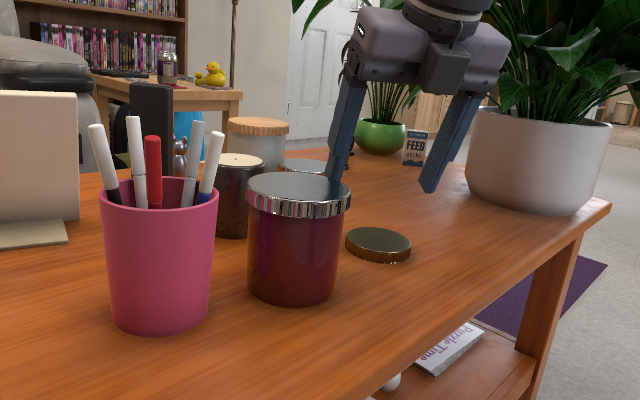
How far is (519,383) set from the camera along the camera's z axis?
33.89 inches

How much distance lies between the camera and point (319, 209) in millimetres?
368

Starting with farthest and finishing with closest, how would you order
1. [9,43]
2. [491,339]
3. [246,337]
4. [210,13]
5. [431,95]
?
[431,95]
[210,13]
[9,43]
[491,339]
[246,337]

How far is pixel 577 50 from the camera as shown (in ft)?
1.612

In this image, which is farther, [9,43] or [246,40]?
[246,40]

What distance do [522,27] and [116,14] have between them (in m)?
2.189

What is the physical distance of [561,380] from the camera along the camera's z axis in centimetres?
106.9

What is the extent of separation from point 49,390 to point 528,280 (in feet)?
5.071

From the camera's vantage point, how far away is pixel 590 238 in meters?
2.051

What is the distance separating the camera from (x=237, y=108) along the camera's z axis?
5.847ft

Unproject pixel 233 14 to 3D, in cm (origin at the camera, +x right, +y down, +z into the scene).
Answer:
(-48.3, -103.6, 260.0)

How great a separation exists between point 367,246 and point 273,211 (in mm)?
170

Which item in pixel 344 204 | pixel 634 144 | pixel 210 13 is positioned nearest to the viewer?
pixel 344 204

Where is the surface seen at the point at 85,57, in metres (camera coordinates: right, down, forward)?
(-1.084, -0.658, 2.151)

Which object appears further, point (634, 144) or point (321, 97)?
point (634, 144)

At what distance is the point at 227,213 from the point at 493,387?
610 mm

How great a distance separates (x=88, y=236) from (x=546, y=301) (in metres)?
0.801

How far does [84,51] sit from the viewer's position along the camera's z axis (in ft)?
7.024

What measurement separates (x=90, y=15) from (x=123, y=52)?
23.0 cm

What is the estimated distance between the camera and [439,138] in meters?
0.483

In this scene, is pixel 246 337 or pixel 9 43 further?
pixel 9 43

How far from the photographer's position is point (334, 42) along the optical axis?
3592mm

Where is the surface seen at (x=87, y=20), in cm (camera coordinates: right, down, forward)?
(-112.1, -86.6, 224.5)
